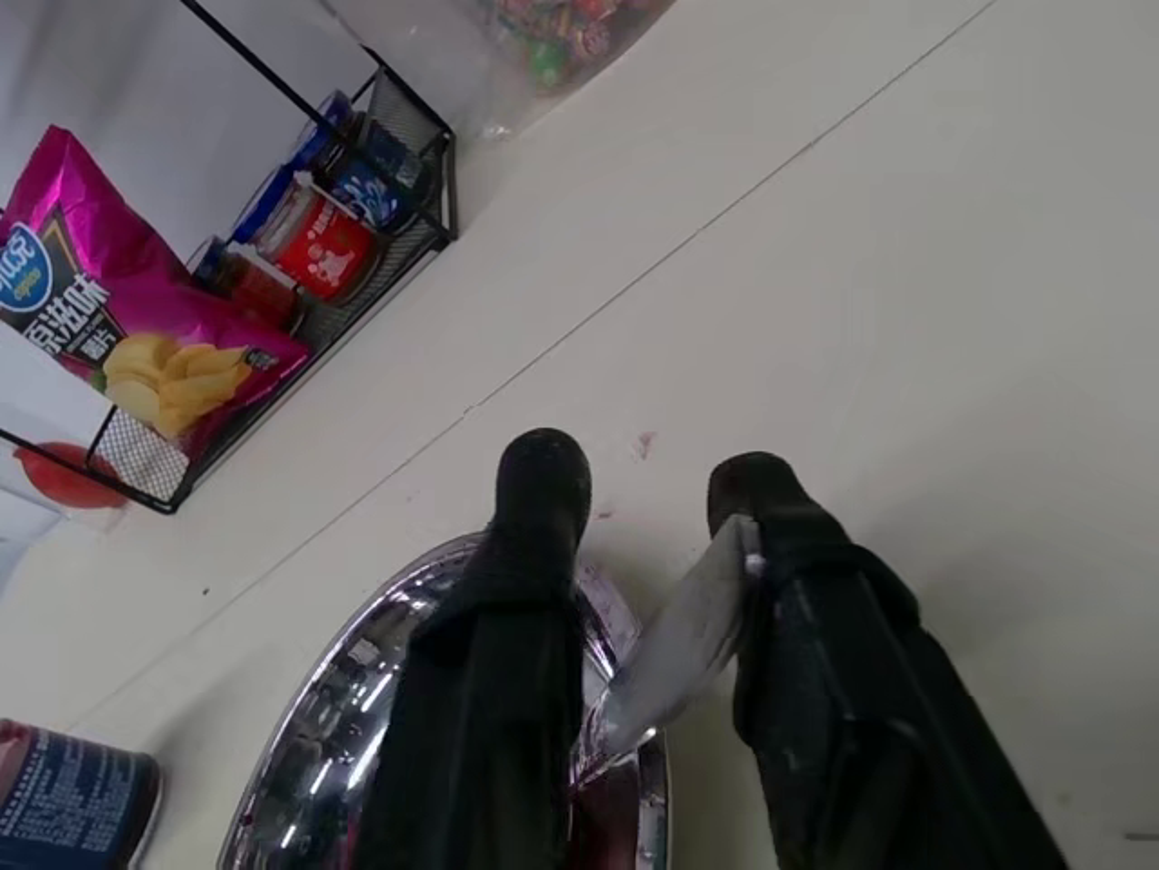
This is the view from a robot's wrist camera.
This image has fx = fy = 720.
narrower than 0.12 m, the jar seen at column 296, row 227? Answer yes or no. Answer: yes
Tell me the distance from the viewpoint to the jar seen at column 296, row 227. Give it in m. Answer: 0.445 m
